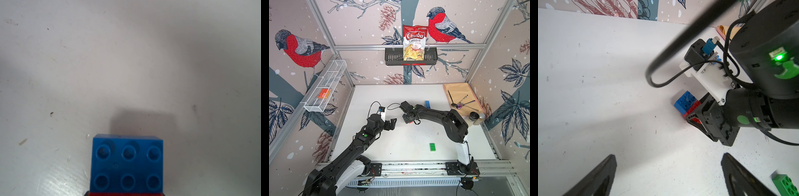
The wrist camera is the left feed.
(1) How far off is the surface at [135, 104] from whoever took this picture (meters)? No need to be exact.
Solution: 0.10
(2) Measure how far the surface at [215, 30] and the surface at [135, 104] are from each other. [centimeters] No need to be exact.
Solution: 9
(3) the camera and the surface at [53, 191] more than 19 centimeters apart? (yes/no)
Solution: No.
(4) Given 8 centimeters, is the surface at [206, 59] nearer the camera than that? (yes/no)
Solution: No.
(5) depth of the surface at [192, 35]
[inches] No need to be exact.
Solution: 4
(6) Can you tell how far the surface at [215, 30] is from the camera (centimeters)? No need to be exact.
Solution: 11
